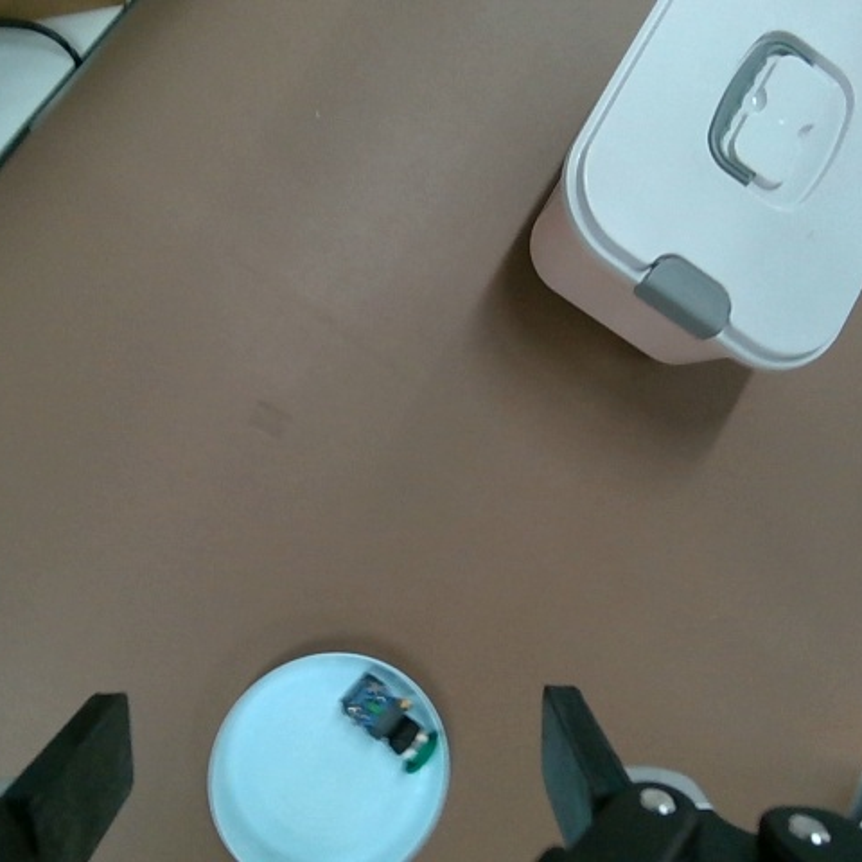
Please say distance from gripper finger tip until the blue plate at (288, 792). About 44.4 centimetres.
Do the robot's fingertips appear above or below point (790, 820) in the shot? Above.
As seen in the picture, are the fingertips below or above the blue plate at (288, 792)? Above.
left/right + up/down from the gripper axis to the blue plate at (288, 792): Left by 6.6 centimetres, down by 25.0 centimetres.
